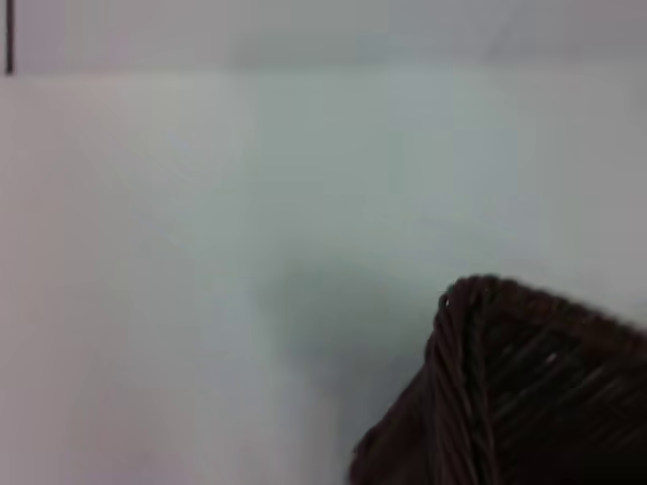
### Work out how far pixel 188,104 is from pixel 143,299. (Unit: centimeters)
approx. 13.4 centimeters

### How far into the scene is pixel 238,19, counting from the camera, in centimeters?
approx. 37.2 centimeters

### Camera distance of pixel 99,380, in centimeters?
approx. 29.3 centimeters

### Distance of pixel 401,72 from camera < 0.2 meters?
no

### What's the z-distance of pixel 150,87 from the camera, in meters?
approx. 0.378 meters

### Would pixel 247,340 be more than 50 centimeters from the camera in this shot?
no

